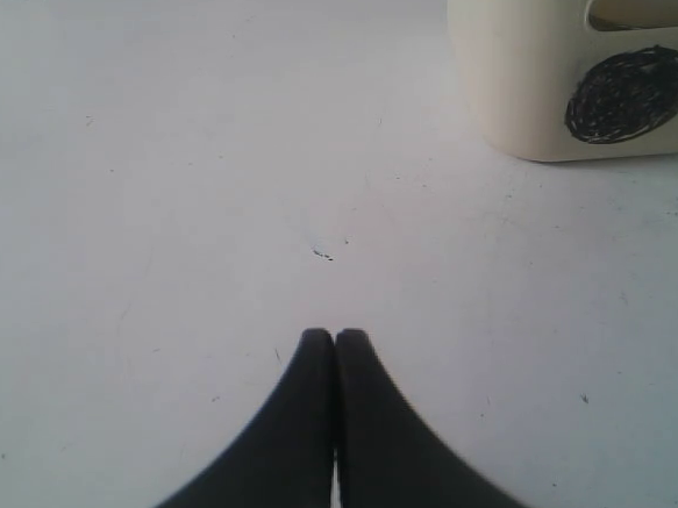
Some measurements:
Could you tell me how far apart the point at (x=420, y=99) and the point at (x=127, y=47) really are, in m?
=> 0.306 meters.
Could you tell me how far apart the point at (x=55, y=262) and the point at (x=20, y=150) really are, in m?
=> 0.146 meters.
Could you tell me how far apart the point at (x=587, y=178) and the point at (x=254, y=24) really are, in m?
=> 0.364 meters.
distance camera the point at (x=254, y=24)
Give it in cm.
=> 56.6 centimeters.
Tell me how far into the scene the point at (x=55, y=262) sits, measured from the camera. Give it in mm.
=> 349 millimeters.
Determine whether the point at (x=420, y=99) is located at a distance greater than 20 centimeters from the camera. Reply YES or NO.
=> YES.
